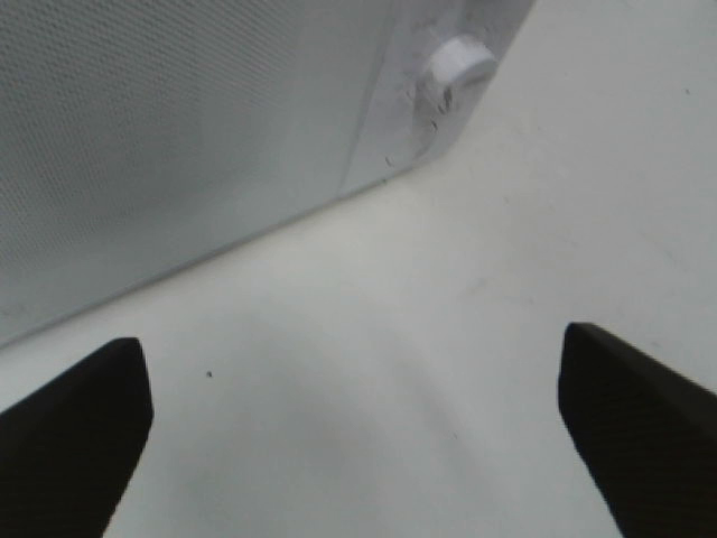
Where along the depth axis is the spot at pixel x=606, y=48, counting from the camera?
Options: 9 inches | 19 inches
19 inches
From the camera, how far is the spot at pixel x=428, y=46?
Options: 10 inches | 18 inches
10 inches
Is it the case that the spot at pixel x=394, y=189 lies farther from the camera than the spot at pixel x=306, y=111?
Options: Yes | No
Yes
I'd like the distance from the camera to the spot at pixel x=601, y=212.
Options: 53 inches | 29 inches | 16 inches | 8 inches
16 inches
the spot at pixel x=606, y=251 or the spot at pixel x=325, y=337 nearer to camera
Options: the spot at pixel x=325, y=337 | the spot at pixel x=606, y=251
the spot at pixel x=325, y=337
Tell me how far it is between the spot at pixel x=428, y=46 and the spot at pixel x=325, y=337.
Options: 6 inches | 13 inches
6 inches
